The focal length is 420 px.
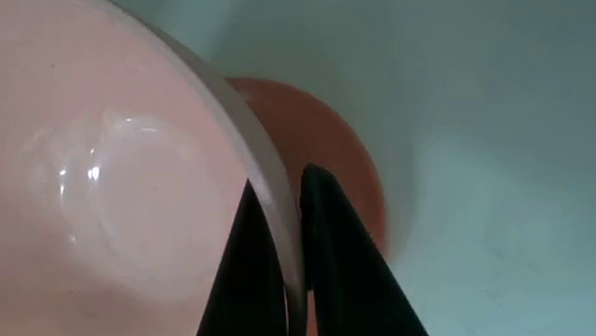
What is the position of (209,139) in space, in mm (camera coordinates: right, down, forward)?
(-31, -10, 144)

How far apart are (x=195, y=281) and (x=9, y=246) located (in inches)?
2.92

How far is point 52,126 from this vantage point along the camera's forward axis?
148 mm

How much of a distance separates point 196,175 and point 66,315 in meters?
0.078

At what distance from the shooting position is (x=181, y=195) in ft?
0.501

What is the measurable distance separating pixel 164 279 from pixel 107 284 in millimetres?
25

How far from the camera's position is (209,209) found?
15.1cm

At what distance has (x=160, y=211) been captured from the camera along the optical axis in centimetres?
15.6

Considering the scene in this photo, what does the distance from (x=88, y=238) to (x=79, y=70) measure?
0.223 ft

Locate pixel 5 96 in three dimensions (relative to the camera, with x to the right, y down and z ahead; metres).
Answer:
(-0.099, -0.025, 0.135)

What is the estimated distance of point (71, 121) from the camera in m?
0.149

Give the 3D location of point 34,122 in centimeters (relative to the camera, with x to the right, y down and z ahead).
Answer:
(-9.5, -1.6, 14.5)

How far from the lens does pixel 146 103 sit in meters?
0.144

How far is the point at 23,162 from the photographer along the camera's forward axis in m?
0.150

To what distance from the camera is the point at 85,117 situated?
0.149 metres

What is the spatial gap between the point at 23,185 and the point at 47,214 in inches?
0.57

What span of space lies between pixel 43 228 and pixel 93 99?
0.191 ft

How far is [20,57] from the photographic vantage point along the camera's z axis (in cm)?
12.7
